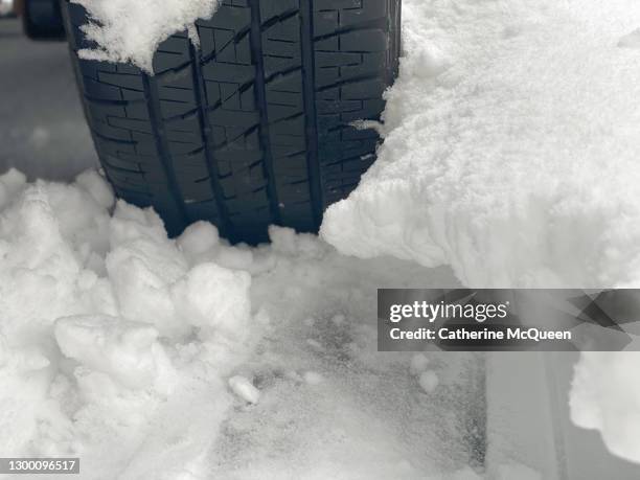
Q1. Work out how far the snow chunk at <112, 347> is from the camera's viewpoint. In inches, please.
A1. Somewhere near 27.5 in.

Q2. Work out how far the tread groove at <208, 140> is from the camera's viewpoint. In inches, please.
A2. Somewhere near 30.3 in.

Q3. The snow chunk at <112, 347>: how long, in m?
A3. Somewhere around 0.069 m.

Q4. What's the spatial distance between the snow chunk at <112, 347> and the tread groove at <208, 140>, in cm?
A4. roughly 16.4 cm

